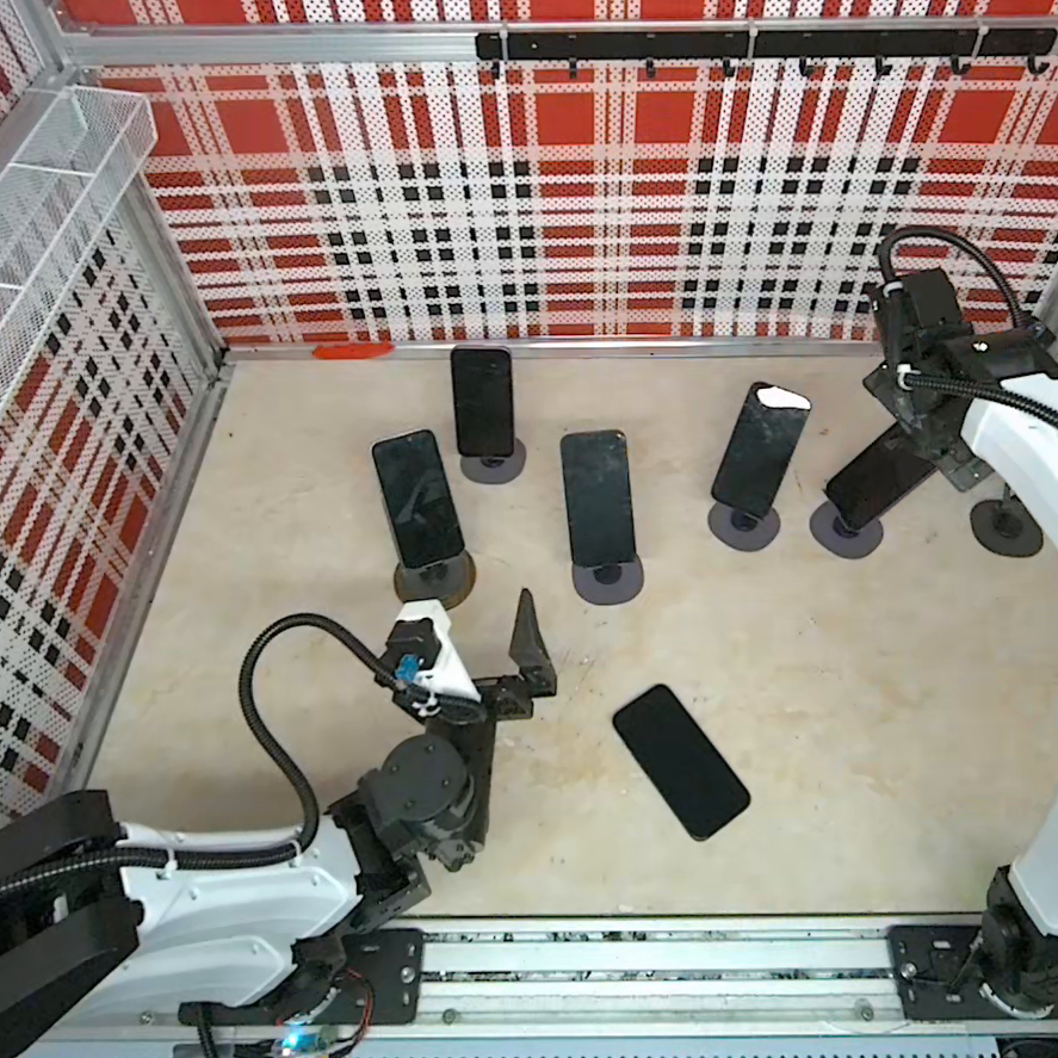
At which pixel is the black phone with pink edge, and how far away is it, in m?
(765, 438), 0.970 m
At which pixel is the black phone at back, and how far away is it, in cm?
(483, 379), 101.1 cm
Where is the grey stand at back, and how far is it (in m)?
(490, 468), 1.105 m
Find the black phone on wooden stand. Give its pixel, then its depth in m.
(414, 475), 0.918 m
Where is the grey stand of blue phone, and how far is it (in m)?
(834, 534), 1.034 m
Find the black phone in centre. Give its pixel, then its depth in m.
(599, 506), 0.938 m
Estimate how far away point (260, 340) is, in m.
1.284
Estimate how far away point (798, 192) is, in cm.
110.0
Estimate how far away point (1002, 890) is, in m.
0.676
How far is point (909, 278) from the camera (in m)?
0.692
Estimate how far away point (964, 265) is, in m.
1.178
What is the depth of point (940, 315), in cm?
68.8
